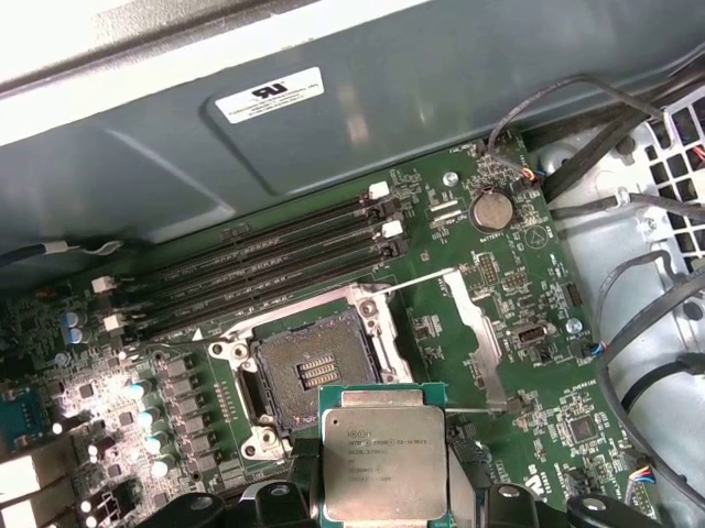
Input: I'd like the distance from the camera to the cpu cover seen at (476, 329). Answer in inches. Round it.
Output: around 9 inches
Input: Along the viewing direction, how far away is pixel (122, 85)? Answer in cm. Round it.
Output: around 8 centimeters
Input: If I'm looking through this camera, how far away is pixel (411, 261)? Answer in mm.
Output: around 231 millimeters
